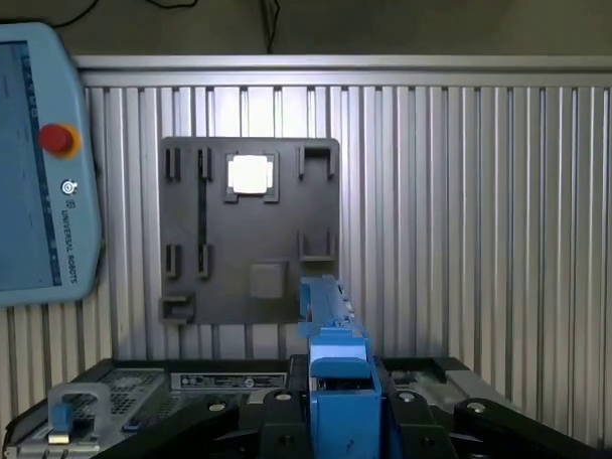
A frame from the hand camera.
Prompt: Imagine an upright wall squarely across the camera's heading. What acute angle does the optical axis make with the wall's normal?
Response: ~88 degrees

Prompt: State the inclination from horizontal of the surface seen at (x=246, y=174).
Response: ~1 degree

